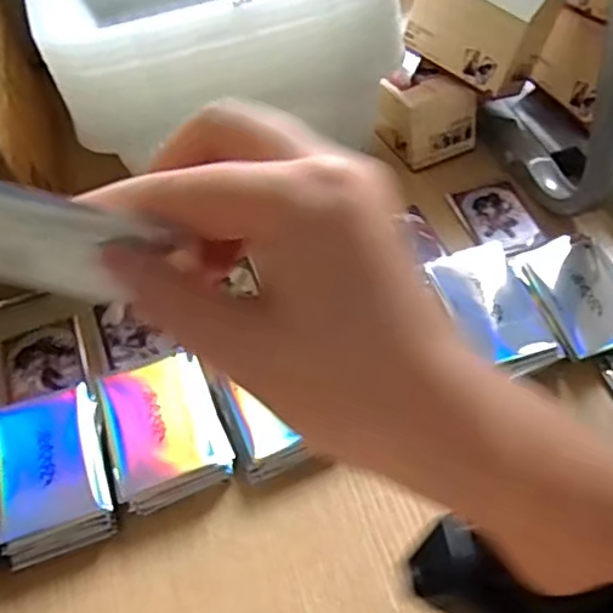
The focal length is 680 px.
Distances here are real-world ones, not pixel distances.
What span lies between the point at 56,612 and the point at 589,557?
32.6 cm

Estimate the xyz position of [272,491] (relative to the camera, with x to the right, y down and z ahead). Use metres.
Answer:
(-0.021, 0.117, 0.427)

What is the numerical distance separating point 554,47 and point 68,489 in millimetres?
527

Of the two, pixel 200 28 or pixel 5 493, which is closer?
pixel 5 493

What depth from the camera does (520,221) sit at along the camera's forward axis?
56.0cm

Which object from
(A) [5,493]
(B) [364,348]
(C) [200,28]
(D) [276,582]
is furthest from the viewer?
(C) [200,28]

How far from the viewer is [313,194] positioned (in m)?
0.170

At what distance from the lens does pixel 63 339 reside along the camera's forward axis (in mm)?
550

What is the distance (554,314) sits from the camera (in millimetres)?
459

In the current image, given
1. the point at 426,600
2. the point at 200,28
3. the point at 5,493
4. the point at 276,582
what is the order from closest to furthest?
the point at 426,600, the point at 276,582, the point at 5,493, the point at 200,28

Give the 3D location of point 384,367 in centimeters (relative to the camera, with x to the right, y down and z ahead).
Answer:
(2.1, 1.6, 17.8)

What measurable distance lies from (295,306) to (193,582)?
0.918ft

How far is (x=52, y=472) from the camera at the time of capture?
437 millimetres

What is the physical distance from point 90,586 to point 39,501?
62mm

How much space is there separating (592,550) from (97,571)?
317mm

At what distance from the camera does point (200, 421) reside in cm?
43.9

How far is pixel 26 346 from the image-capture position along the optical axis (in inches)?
21.65

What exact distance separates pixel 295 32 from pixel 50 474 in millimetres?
344

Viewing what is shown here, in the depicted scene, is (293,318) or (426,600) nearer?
(293,318)

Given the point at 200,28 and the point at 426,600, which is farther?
the point at 200,28

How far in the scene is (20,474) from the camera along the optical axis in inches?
17.33

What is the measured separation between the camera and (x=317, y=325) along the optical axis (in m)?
0.176

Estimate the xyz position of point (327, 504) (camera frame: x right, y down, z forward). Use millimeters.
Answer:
(13, 122, 412)
